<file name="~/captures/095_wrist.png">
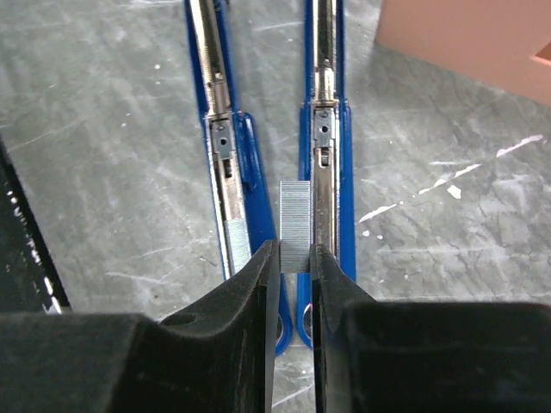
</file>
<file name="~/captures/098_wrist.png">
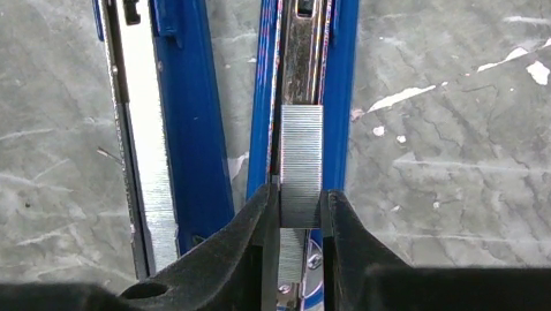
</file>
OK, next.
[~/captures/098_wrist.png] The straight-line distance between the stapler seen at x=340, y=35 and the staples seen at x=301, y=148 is 4 cm.
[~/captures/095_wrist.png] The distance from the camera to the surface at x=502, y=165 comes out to 22 cm.
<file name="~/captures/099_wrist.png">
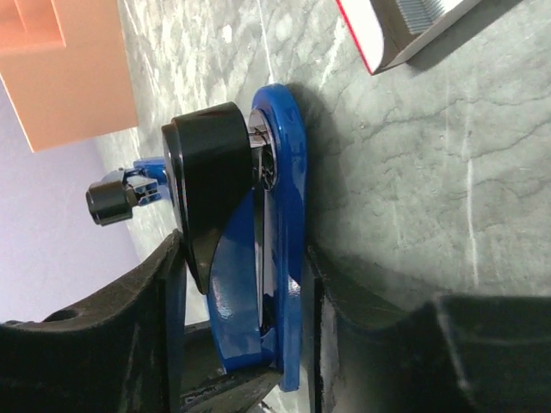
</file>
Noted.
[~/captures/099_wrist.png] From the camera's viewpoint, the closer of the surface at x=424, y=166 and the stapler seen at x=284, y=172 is the surface at x=424, y=166.
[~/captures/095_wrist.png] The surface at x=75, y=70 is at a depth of 26 cm.
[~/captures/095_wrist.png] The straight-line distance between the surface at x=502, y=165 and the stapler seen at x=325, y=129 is 11 cm.
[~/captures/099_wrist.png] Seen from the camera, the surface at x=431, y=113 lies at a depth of 9 cm.
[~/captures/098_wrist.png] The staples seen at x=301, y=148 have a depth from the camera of 15 cm.
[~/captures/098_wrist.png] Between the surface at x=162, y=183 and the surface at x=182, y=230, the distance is 2 cm.
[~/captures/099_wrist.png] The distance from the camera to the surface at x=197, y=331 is 18 cm.
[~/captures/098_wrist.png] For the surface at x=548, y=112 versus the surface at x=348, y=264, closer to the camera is the surface at x=348, y=264.
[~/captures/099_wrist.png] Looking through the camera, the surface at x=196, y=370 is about 19 cm away.
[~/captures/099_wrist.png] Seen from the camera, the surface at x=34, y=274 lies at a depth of 64 cm.
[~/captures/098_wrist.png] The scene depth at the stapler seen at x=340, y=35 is 16 cm.
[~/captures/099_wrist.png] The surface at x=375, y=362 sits 5 cm from the camera.
